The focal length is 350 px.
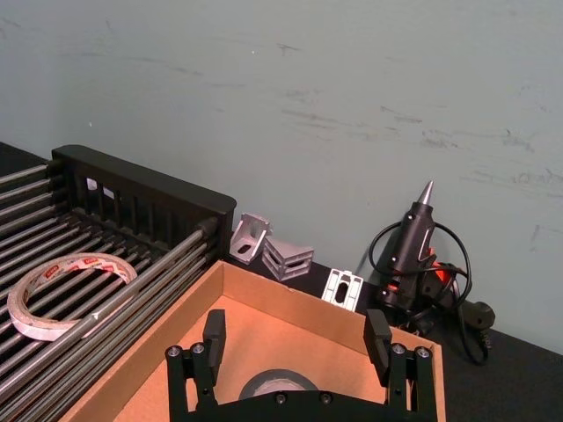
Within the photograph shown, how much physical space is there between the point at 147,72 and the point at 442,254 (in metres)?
0.396

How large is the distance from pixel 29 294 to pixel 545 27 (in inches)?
18.07

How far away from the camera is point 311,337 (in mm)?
308

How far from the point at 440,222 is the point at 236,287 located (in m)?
0.210

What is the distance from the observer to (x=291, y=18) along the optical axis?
32.7 centimetres

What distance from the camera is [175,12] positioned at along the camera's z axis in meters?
0.372

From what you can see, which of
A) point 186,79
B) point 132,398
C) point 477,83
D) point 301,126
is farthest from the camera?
point 186,79

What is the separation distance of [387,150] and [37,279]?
1.107 ft

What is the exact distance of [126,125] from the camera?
1.505 ft

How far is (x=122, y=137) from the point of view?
470 mm

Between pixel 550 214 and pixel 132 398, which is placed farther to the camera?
pixel 550 214

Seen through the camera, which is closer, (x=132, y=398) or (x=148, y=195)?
(x=132, y=398)

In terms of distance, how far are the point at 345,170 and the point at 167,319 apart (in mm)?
221

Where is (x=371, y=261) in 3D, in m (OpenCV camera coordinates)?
(0.090, 0.046, 0.355)

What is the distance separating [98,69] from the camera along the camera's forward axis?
1.455 feet

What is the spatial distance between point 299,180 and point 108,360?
24.9cm

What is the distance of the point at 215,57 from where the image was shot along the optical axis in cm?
37.3

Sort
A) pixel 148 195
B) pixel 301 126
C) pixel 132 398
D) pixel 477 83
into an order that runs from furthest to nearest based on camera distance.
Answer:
pixel 301 126, pixel 148 195, pixel 477 83, pixel 132 398

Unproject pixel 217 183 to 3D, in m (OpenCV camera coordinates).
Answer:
(-0.083, -0.041, 0.433)

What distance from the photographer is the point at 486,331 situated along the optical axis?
318 millimetres

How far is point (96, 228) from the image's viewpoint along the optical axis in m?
0.379

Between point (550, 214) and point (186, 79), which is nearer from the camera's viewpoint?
point (550, 214)

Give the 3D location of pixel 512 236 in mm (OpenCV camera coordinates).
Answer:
(214, 19, 322)
